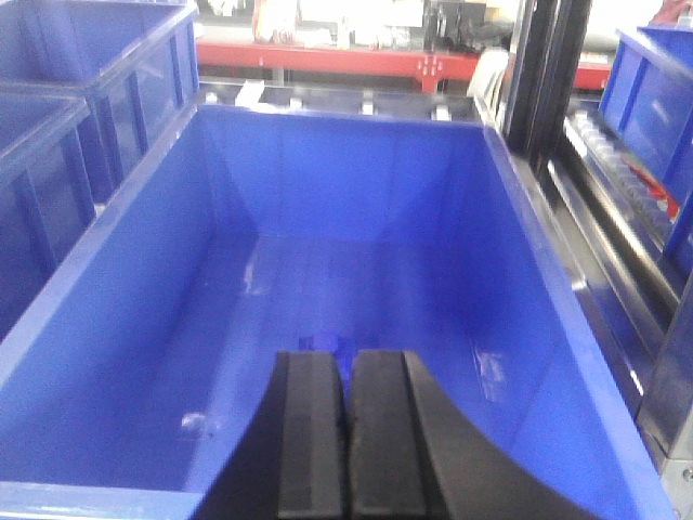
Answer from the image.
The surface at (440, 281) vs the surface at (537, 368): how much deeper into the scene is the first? 0.254 metres.
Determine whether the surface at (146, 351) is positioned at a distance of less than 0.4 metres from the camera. No.
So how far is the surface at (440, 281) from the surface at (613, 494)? 0.373 metres.
